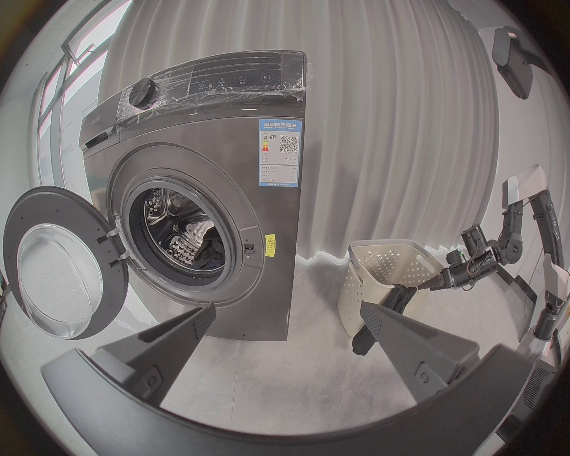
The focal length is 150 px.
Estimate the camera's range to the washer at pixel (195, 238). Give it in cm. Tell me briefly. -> Close to 63.0 cm.
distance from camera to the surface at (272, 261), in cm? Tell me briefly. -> It's 33.1 cm away.
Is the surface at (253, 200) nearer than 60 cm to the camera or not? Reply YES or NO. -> YES
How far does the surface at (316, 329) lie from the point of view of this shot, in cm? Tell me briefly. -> The surface at (316, 329) sits about 59.1 cm away.
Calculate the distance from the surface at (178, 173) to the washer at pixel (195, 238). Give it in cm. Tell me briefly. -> Best guess: 45.3 cm.
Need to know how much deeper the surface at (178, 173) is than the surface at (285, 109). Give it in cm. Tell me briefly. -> by 4.8 cm
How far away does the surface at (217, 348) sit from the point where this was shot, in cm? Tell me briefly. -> 48.5 cm.
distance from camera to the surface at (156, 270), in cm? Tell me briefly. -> Roughly 36.5 cm from the viewpoint.
